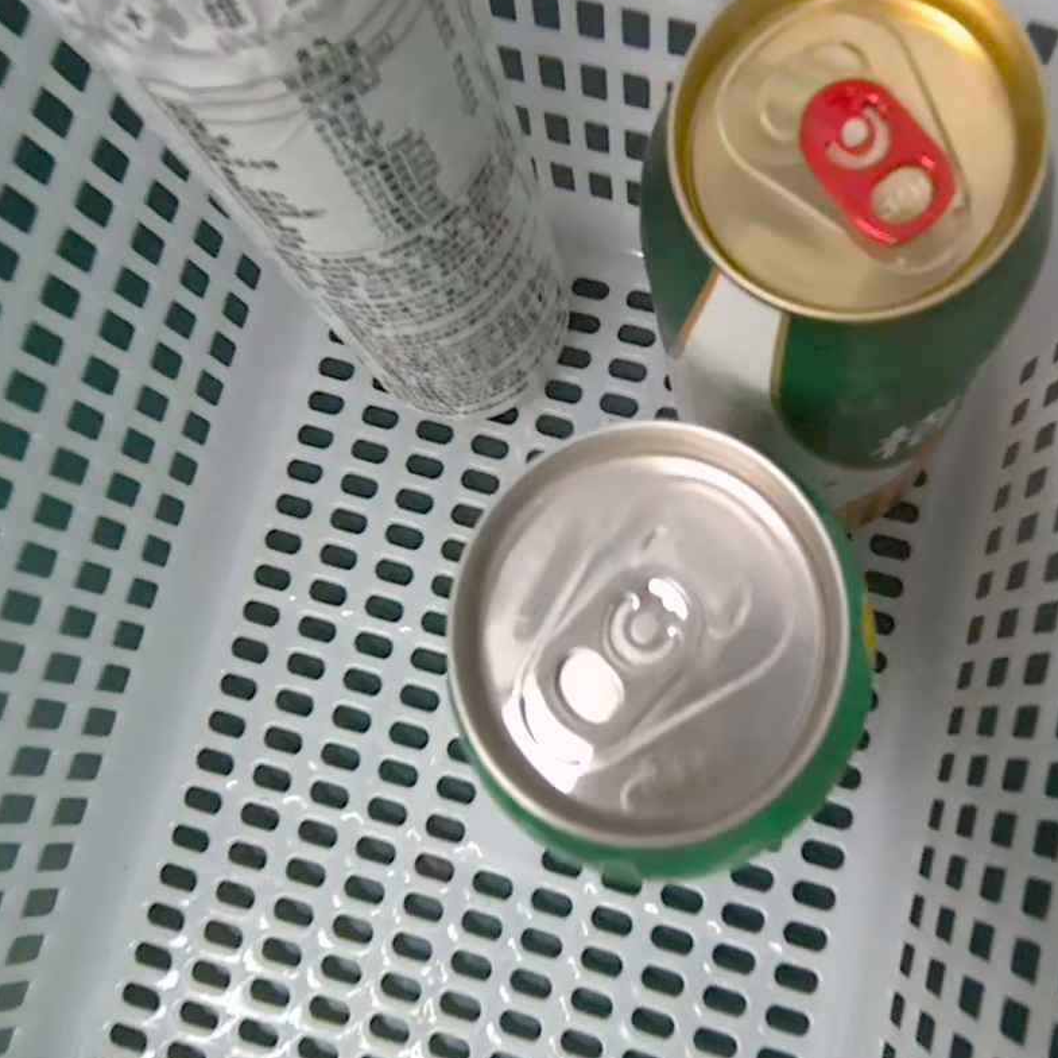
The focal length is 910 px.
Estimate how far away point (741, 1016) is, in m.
0.228
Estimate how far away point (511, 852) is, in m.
0.238
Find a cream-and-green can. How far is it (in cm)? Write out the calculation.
Position in the image: (849, 161)
Endpoints: (669, 101), (1015, 319)
Size in the image = sqrt((1015 - 669)**2 + (319 - 101)**2) = 409 px
Actual size ~ 6.1 cm
Depth = focal length * actual size / size in the image = 910 * 6.1 / 409 = 13.6 cm
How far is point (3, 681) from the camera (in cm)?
20.2
